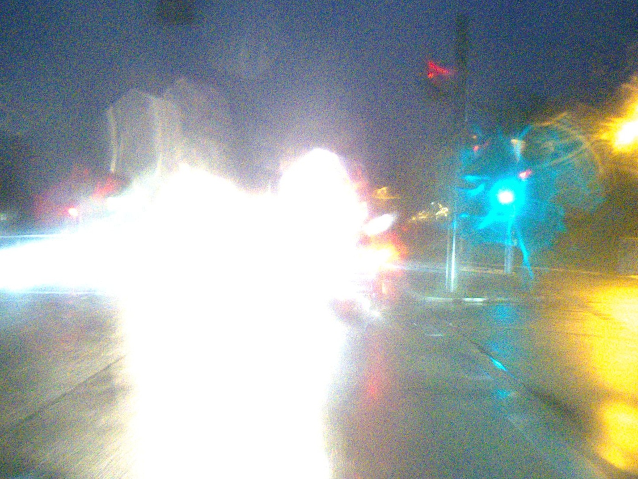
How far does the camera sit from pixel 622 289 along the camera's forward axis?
60.2 ft

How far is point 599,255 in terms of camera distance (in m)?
31.1

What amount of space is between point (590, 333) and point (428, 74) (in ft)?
41.9

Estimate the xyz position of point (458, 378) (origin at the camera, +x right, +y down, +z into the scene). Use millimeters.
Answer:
(1436, 1352, 7393)

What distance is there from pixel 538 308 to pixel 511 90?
12.5 metres

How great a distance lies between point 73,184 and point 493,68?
52.4 feet

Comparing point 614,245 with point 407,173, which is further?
point 407,173

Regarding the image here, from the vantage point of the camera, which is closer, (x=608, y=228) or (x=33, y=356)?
(x=33, y=356)

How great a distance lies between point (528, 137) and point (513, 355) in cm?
1722

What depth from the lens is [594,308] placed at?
45.9 ft

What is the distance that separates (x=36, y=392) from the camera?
6.75m

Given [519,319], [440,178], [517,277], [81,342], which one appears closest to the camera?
[81,342]

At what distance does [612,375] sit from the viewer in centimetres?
746

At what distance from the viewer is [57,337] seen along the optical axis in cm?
975

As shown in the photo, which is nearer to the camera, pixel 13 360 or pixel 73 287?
pixel 13 360

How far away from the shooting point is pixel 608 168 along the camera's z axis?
41232mm

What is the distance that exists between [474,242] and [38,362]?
41648 mm

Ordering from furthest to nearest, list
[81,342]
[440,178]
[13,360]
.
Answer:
[440,178]
[81,342]
[13,360]

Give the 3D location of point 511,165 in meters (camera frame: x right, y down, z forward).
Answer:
(6.63, -2.43, 24.62)

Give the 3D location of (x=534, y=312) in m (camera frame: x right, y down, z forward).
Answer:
(3.93, 1.27, 13.09)

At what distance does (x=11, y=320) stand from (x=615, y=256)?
25348 mm

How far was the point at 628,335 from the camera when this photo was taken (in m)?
10.4

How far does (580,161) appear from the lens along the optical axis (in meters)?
41.2
